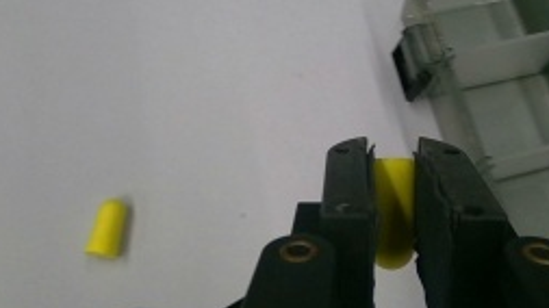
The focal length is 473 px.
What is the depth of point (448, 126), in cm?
21.0
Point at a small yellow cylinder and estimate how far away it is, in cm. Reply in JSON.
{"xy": [393, 224], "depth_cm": 9.1}
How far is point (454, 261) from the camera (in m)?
0.072
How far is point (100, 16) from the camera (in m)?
0.241
